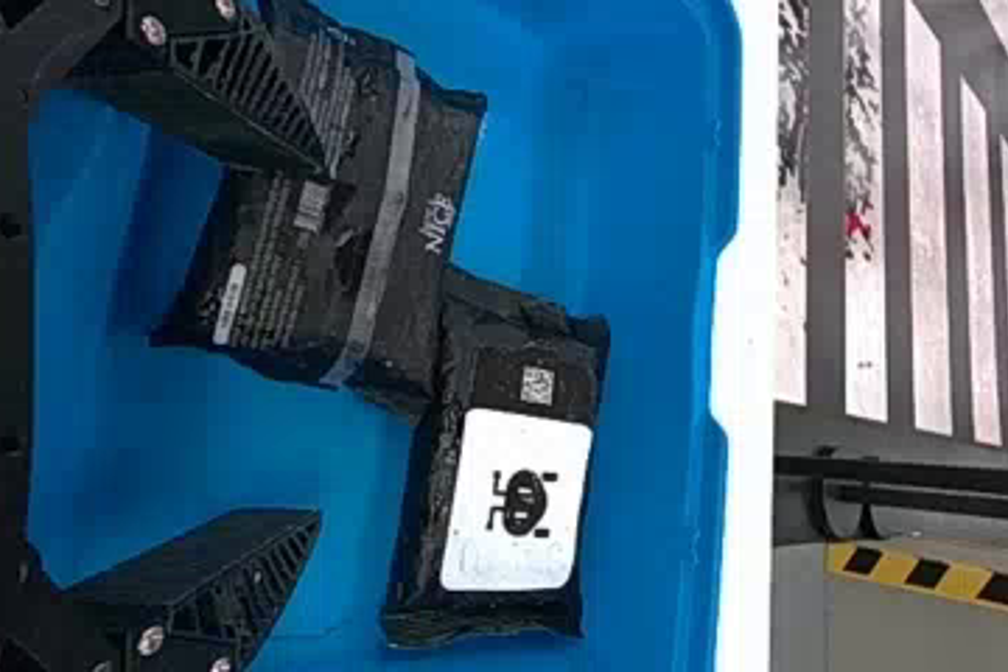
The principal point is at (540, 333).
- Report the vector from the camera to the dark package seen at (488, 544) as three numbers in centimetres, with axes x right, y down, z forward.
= -1.9, 7.9, 22.8
